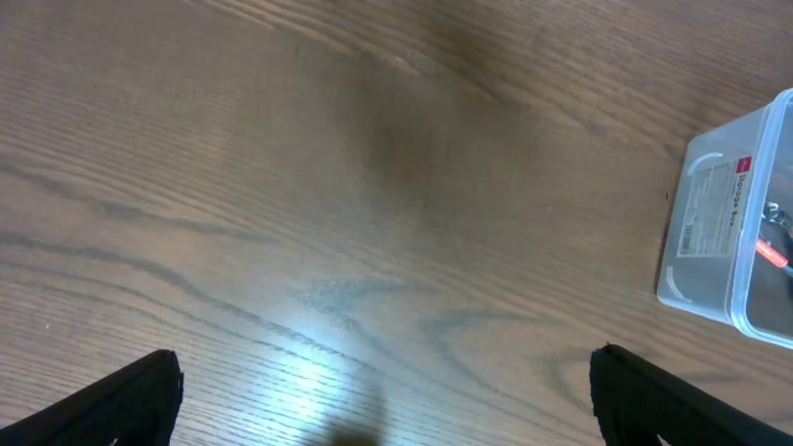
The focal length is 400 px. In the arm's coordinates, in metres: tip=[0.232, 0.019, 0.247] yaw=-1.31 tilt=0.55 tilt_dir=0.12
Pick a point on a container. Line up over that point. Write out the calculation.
Container: pixel (725, 279)
Going straight down, the gripper lands at: (372, 287)
Offset right in the picture ~ 0.251 m
Offset up in the picture ~ 0.012 m
Picture right, in the arm's axes = (cos(yaw), sin(yaw)) = (cos(-1.31), sin(-1.31)) = (0.258, -0.966)
Picture up, in the arm's axes = (-sin(yaw), cos(yaw)) = (0.966, 0.258)
Move = offset right * picture right + offset up * picture up = 0.251 * (0.258, -0.966) + 0.012 * (0.966, 0.258) = (0.076, -0.239) m
Target = tip + move = (0.232, 0.019) + (0.076, -0.239) = (0.308, -0.220) m
Length of the move = sqrt(0.076**2 + (-0.239)**2) = 0.251 m
Lined up before moving (within 0.02 m)? 0.251 >= 0.02, so no
